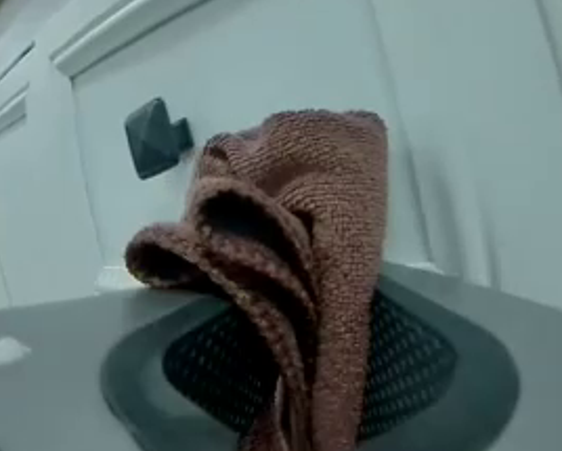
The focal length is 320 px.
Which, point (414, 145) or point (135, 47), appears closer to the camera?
point (414, 145)

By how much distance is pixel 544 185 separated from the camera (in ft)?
0.27

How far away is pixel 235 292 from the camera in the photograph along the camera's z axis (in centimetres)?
8.9

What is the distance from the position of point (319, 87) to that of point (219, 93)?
0.05 m

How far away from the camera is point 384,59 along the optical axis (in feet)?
0.30

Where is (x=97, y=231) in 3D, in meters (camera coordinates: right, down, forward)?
(-0.119, 0.010, 0.204)

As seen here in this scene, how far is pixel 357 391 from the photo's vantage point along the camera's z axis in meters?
0.10

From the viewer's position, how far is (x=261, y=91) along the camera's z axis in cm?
11.9

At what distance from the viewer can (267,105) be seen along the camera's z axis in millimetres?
120

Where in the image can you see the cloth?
(279,280)

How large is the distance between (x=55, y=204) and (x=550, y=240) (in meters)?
0.29

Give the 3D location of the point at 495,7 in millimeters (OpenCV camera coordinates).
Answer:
(67, -62, 67)

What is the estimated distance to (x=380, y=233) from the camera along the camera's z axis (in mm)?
95

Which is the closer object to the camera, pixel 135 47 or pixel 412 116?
pixel 412 116

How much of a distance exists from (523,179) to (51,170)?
0.925 ft

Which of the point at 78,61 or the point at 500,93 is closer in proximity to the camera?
the point at 500,93

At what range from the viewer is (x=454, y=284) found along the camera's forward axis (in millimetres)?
87

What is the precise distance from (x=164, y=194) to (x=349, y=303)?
11.3 cm
